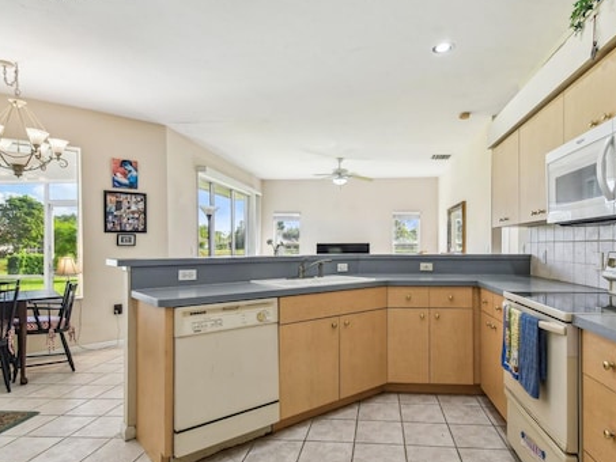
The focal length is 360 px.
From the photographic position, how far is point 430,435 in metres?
2.02

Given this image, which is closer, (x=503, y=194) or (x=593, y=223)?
(x=593, y=223)

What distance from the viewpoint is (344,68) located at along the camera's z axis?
10.1 ft

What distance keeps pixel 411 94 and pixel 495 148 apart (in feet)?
3.43

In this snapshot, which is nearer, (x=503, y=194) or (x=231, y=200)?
(x=503, y=194)

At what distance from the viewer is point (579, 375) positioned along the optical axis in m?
1.22

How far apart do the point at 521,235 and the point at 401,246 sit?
4.66 metres

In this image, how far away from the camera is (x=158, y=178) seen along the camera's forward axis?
4.83 m

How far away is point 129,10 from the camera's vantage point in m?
2.51

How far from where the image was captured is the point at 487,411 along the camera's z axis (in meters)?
2.27

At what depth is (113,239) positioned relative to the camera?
4489mm

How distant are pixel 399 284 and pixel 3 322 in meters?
3.15

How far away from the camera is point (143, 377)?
6.84 ft

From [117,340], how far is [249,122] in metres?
3.01

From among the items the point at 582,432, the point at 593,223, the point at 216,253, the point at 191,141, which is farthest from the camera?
the point at 216,253

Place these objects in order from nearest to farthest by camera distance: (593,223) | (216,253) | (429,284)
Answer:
1. (593,223)
2. (429,284)
3. (216,253)

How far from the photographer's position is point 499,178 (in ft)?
9.28

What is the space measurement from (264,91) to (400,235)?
5053 mm

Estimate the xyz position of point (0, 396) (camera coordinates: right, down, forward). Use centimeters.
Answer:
(-237, 130, 308)

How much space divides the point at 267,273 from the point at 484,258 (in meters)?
1.88

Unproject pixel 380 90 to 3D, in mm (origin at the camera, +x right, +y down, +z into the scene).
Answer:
(726, -1364, 3478)

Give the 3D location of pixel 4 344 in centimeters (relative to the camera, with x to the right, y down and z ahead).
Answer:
(-238, 92, 315)

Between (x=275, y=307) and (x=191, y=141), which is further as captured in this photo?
(x=191, y=141)
